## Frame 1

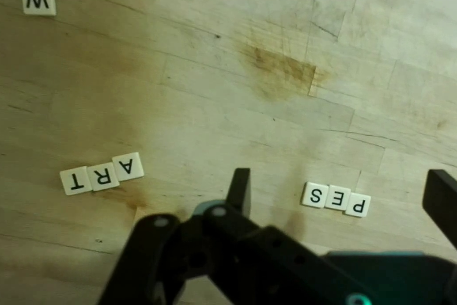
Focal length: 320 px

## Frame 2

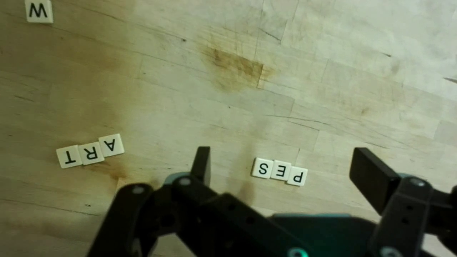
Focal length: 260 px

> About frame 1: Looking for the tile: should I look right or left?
Left.
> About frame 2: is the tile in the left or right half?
Left.
